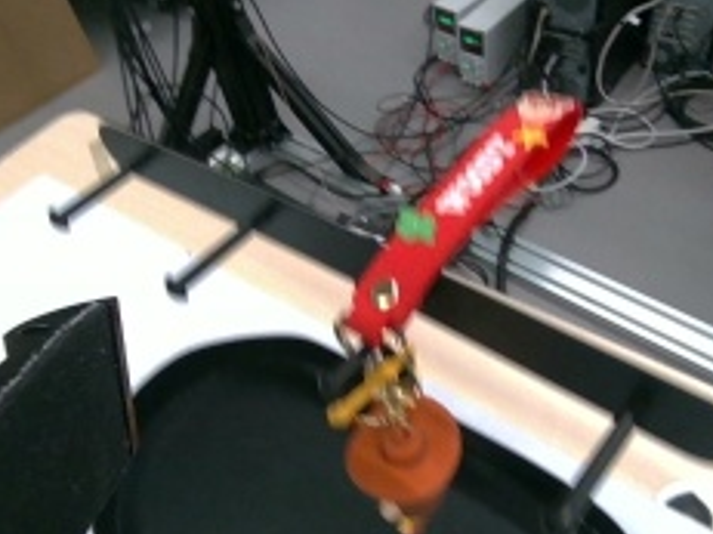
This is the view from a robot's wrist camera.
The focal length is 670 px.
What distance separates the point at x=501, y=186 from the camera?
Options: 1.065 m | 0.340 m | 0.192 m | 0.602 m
0.192 m
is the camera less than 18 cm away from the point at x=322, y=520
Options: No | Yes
No
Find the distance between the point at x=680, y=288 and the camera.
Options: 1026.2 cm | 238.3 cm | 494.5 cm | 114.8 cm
114.8 cm
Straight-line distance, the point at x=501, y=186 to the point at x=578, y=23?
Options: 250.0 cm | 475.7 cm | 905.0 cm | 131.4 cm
131.4 cm
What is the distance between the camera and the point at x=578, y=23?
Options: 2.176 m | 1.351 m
1.351 m
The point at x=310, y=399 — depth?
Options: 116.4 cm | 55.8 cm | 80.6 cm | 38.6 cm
38.6 cm
